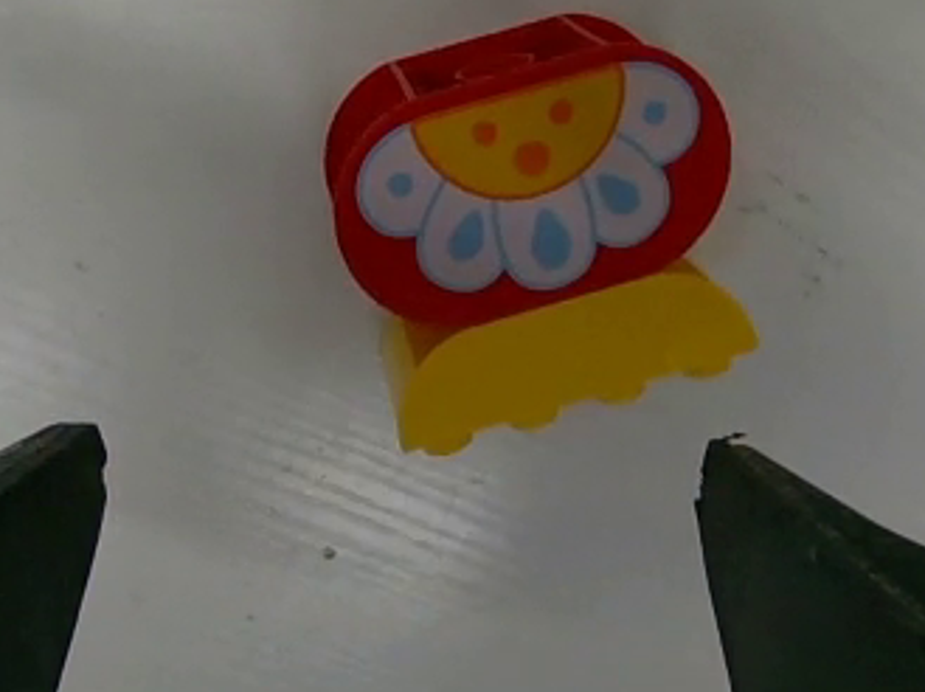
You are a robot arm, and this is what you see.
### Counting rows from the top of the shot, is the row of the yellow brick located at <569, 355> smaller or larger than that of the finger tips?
smaller

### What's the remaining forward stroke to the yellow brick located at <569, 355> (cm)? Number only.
3.2

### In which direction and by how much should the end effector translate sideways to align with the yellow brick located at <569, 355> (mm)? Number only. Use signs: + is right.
+27

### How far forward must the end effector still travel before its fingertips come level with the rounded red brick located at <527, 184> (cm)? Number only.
4.5

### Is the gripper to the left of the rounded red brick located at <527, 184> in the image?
yes

